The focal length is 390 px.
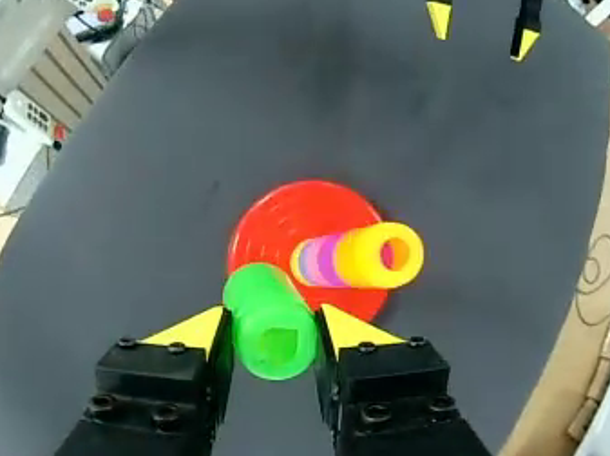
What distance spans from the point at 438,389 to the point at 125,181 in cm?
40.3

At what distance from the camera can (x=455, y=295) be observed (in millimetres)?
413

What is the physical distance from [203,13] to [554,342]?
63.1 centimetres

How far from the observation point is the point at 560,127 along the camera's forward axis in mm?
443

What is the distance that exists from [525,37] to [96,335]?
0.56 meters

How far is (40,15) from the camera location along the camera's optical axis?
40.2 cm

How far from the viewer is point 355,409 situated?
79 mm

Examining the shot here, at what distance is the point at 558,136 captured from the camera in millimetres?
442

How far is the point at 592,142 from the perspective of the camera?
446 mm

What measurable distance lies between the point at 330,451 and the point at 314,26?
1.678 ft

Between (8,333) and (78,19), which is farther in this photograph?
(78,19)

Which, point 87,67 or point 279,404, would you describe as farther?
point 87,67

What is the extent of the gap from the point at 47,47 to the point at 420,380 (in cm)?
67.7

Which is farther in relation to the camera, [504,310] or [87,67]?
[87,67]

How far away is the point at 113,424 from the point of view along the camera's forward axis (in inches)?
2.63

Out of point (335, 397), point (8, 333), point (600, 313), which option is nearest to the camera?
point (335, 397)

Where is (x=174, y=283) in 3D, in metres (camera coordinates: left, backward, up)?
(0.138, -0.394, -0.062)

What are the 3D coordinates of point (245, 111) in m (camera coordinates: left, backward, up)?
(0.067, -0.415, 0.131)

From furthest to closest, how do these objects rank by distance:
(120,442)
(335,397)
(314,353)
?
(314,353) > (335,397) > (120,442)

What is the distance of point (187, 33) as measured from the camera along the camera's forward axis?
417 millimetres

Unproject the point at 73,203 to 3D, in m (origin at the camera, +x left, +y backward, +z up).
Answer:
(0.271, -0.392, 0.021)

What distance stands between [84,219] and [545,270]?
1.862 ft

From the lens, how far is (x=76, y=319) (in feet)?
1.25
